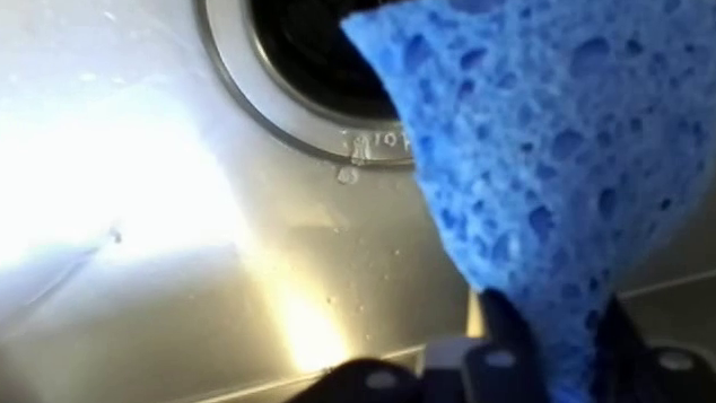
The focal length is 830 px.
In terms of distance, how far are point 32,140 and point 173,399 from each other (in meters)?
0.117

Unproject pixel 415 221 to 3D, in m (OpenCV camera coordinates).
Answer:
(0.021, 0.008, 0.305)

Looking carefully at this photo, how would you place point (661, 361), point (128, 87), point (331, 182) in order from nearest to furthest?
point (661, 361) → point (128, 87) → point (331, 182)

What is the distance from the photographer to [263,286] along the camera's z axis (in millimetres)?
313

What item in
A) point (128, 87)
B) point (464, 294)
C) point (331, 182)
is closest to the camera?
point (128, 87)

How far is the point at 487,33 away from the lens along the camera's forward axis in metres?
0.141

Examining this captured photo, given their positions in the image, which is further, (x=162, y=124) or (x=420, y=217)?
(x=420, y=217)

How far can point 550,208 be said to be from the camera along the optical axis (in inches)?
5.56

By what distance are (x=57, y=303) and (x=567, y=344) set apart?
8.79 inches

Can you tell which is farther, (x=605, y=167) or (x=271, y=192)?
(x=271, y=192)

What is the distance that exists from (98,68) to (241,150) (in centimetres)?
5.2

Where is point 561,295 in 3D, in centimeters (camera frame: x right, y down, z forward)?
(3.6, 1.6, 14.3)

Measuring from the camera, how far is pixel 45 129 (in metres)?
0.278

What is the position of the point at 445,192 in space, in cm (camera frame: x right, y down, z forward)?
(1.6, -0.2, 14.9)

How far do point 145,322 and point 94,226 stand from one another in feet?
0.144

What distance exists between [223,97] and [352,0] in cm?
6.0

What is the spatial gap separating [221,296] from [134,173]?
5.8 cm

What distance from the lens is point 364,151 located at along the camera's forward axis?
0.293 metres

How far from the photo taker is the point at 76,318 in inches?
12.33

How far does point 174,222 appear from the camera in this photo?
11.76 inches

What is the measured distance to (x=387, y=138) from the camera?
11.48 inches

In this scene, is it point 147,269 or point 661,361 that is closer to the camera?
point 661,361

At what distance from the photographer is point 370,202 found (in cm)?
30.1
